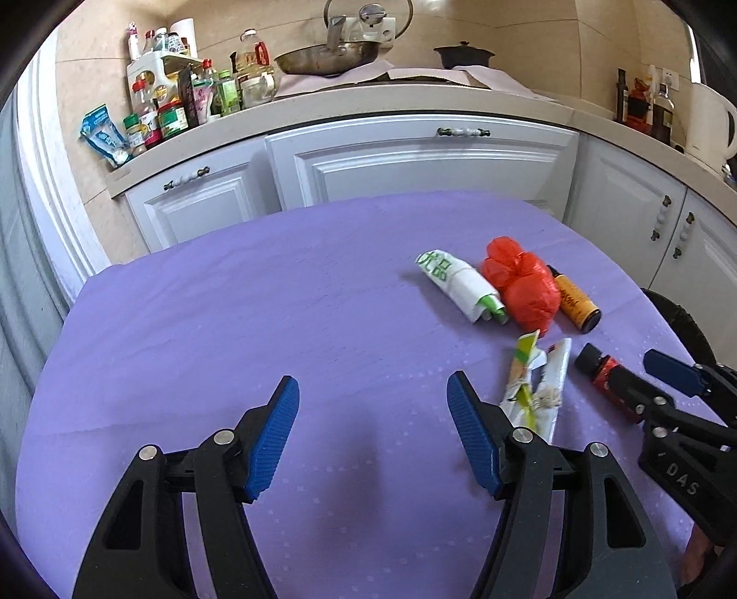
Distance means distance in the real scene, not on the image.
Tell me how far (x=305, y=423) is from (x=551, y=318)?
17.6 cm

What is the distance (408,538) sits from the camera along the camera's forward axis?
0.335 ft

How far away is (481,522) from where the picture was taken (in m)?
0.102

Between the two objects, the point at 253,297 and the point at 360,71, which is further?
the point at 360,71

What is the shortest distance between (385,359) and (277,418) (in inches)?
4.06

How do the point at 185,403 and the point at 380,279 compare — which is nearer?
the point at 185,403

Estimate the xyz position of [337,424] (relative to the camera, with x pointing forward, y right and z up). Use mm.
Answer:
(152, -20, -66)

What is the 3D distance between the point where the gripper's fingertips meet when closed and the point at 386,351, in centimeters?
5.9

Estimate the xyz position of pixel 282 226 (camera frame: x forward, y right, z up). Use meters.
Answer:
(0.336, -0.114, 0.106)

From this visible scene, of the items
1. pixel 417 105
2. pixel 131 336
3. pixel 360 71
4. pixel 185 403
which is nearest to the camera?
pixel 185 403

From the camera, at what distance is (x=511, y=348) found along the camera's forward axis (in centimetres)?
17.9

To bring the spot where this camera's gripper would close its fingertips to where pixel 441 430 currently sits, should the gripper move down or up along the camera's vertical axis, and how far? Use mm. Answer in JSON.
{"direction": "down", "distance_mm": 33}

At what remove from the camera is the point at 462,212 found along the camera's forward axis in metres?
0.329

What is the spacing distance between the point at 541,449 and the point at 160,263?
43.6cm

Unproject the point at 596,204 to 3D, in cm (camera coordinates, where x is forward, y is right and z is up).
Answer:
(55.4, 61.6, 28.7)

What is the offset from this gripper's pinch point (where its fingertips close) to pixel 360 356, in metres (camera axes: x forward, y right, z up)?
(0.057, -0.007, 0.003)

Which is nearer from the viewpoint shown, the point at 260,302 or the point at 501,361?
the point at 501,361

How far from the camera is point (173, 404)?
0.532ft

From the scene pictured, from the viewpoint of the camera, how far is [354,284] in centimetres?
24.2

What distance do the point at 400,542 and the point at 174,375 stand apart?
7.86 inches

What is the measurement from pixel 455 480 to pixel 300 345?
13.7 centimetres

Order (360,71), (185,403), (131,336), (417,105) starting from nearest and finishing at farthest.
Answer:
(185,403) < (131,336) < (417,105) < (360,71)

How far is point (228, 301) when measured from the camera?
241 millimetres

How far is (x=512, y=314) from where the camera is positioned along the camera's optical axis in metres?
0.179

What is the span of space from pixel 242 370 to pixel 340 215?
23.1cm

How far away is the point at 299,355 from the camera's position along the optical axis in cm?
19.1

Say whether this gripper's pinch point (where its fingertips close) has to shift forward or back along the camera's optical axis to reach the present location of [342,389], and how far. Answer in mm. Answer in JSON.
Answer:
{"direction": "forward", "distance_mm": 39}
